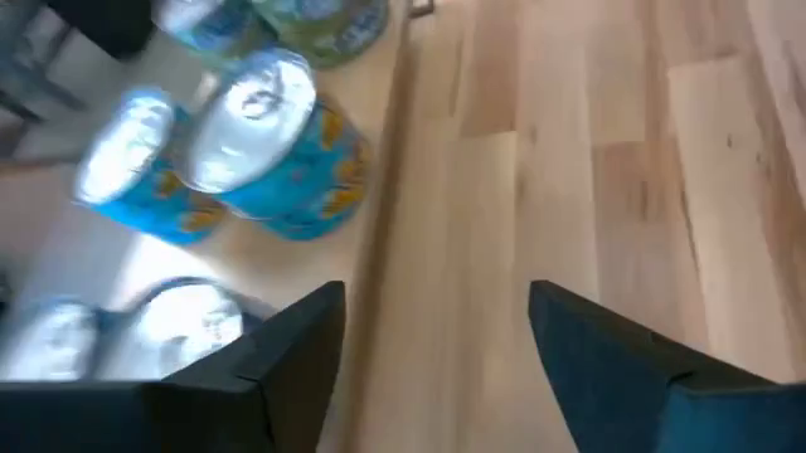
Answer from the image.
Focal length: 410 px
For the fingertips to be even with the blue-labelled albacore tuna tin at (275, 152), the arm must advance 8.8 centimetres.
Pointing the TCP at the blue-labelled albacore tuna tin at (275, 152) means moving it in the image up.
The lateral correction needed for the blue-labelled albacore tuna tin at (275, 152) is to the left.
